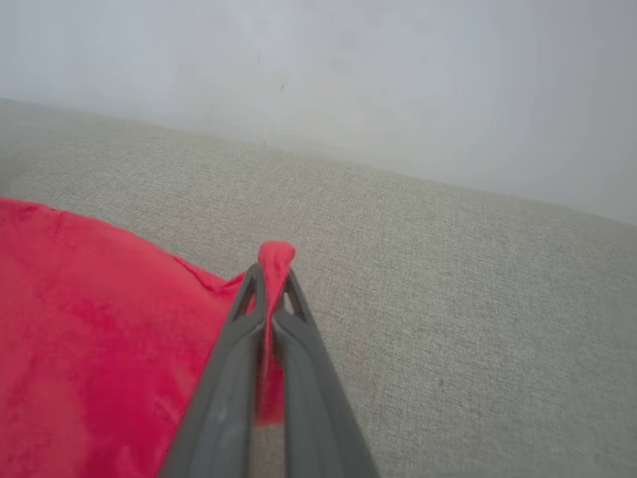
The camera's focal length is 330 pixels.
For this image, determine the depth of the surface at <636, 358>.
7.2 inches.

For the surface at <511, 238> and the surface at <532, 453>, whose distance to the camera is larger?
The surface at <511, 238>.

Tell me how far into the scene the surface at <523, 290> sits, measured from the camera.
7.7 inches.

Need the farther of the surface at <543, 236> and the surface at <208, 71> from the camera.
The surface at <208, 71>.

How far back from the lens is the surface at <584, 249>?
8.9 inches.

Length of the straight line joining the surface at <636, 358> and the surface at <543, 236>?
3.2 inches.

